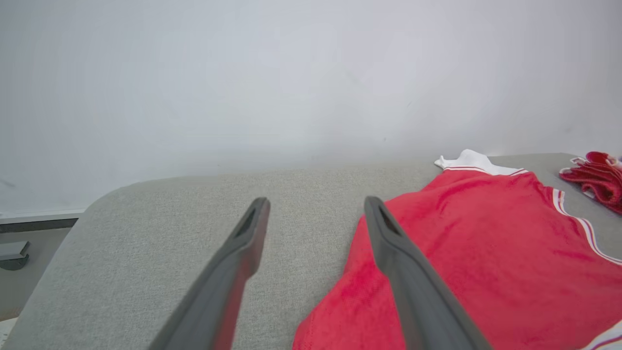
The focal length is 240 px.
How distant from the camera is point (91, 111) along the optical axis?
494 millimetres

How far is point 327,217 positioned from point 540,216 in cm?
31.2

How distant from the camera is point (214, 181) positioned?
38.8 cm

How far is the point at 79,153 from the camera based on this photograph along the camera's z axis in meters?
0.549

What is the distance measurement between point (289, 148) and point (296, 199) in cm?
32.0

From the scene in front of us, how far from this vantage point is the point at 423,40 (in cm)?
53.6

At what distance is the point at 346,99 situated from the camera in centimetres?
58.9

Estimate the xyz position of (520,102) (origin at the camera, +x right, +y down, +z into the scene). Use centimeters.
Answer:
(63.9, -25.3, 70.3)

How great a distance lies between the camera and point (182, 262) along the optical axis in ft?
0.882

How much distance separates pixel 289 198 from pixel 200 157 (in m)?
0.377

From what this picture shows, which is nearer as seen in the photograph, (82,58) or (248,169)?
(82,58)

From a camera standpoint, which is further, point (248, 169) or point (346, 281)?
point (248, 169)

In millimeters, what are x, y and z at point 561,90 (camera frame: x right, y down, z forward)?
(785, -298, 703)

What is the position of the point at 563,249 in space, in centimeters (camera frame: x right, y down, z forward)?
(32.7, 8.3, 29.2)

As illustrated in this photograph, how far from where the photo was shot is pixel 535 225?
0.320 metres

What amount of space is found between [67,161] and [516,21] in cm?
115.3

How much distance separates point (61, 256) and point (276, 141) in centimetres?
45.8

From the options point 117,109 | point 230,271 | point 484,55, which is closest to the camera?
point 230,271

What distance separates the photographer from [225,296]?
0.064 m

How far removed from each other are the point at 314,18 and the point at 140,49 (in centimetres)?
34.4

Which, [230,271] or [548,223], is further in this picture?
[548,223]

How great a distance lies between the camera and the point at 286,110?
575 millimetres

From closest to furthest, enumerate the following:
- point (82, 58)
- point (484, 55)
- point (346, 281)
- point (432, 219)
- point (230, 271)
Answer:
1. point (230, 271)
2. point (346, 281)
3. point (432, 219)
4. point (82, 58)
5. point (484, 55)
